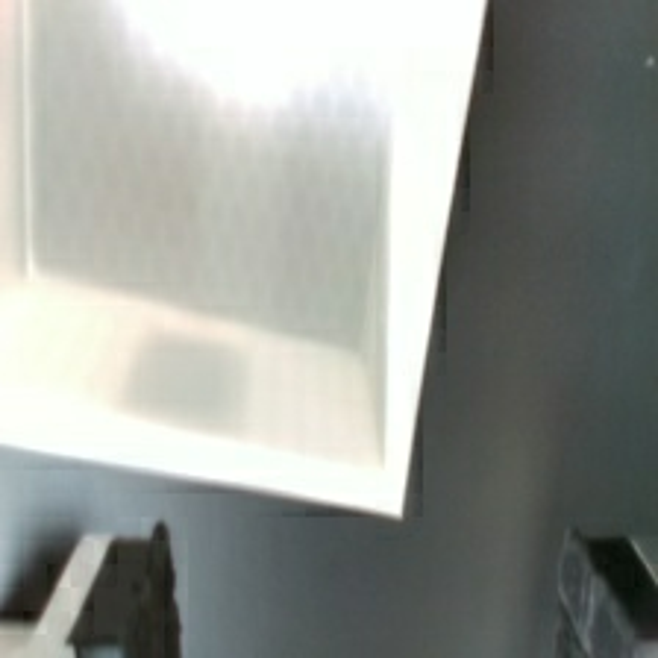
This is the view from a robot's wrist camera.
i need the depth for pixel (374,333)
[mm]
134 mm, roughly.
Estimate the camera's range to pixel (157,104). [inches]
Depth: 4.9 in.
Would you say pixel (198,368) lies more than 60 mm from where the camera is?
Yes.
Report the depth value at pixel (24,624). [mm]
Estimated at 158 mm.
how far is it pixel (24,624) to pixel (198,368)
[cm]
They're about 9.4 cm apart.
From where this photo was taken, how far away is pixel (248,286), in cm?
About 13.6 cm.
